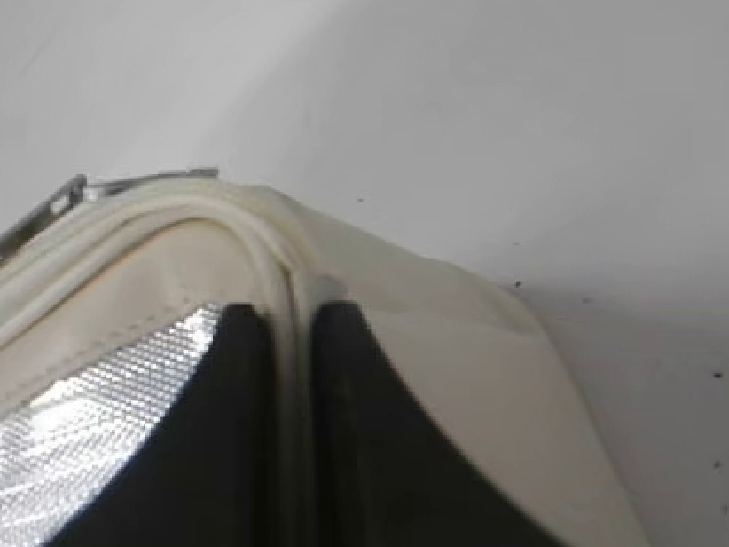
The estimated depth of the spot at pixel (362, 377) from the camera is 9.8cm.
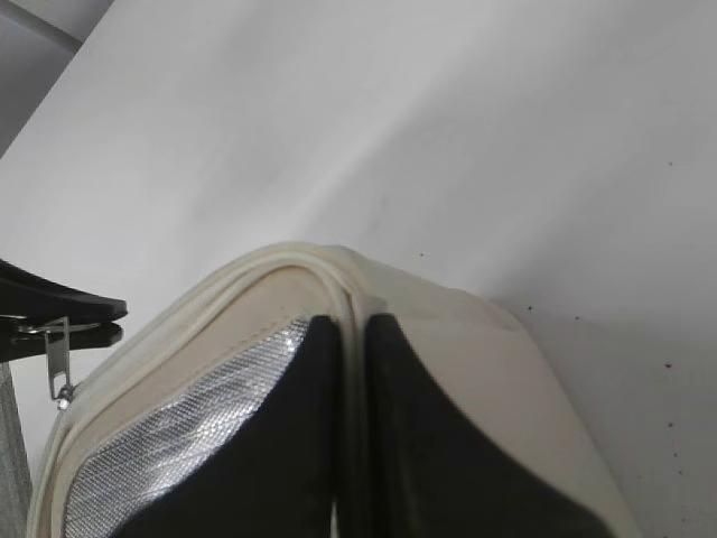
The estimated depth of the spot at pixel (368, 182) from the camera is 27.8cm.
